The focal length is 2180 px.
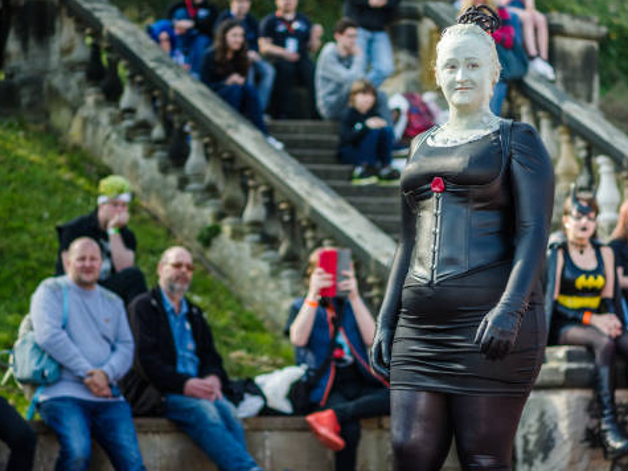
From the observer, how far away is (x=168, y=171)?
20.0 m

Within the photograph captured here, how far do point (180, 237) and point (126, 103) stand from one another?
225 centimetres

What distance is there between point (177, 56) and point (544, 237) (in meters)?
16.1

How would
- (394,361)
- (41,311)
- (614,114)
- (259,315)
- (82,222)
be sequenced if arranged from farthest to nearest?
1. (614,114)
2. (259,315)
3. (82,222)
4. (41,311)
5. (394,361)

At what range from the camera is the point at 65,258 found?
1329cm

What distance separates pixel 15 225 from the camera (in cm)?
1787

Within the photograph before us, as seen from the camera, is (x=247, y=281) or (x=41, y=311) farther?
(x=247, y=281)

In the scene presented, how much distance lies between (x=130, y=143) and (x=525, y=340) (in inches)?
541

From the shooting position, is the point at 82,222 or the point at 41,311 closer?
the point at 41,311

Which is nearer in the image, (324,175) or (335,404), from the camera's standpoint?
(335,404)

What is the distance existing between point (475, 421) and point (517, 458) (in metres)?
5.27

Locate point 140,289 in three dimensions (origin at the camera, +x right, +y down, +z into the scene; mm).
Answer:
(-1162, 359, 14658)

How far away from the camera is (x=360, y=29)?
2369 centimetres

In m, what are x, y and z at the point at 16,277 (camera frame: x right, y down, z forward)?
(-2.25, 0.32, 16.55)

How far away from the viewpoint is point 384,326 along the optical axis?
7816 millimetres

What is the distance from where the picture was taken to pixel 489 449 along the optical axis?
7188 millimetres

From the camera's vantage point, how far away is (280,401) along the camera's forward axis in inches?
538

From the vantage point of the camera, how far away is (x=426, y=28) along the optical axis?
24.7 m

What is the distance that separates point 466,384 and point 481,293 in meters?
0.32

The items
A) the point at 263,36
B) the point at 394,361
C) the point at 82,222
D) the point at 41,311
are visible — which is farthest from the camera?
the point at 263,36

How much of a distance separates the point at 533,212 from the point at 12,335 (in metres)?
8.07

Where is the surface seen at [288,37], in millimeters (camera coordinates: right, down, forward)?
(-258, -2031, 22437)

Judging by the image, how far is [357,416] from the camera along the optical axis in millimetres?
13265
